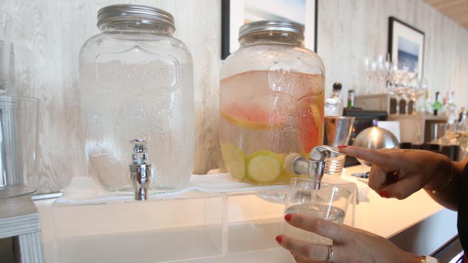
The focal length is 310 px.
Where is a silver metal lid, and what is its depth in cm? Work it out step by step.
Position in the image: (135, 13)
Edge pixels: (97, 11), (173, 16)
Apparent span = sqrt((173 - 97)^2 + (16 - 11)^2) = 76 px
Real span: about 13.0 cm
Distance from the camera = focal length * real span / apparent span = 310 * 13.0 / 76 = 53.0 cm
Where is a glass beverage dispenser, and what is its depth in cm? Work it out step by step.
Position in the image: (137, 101)
Edge pixels: (131, 4), (143, 198)
Apparent span = sqrt((143 - 131)^2 + (198 - 4)^2) = 194 px
Real span: about 33.7 cm
Distance from the camera = focal length * real span / apparent span = 310 * 33.7 / 194 = 53.9 cm
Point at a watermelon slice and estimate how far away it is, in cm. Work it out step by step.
Position in the image: (251, 117)
Edge pixels: (220, 112), (283, 121)
Apparent span = sqrt((283 - 220)^2 + (121 - 112)^2) = 64 px
Real span: about 12.4 cm
Distance from the camera = focal length * real span / apparent span = 310 * 12.4 / 64 = 60.1 cm
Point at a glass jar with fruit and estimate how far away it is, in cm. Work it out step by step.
Position in the image: (269, 101)
Edge pixels: (258, 183), (282, 20)
Apparent span = sqrt((282 - 258)^2 + (183 - 20)^2) = 165 px
Real span: about 32.9 cm
Distance from the camera = focal length * real span / apparent span = 310 * 32.9 / 165 = 61.8 cm
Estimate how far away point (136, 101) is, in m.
0.530
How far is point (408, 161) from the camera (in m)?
0.655
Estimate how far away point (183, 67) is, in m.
0.575
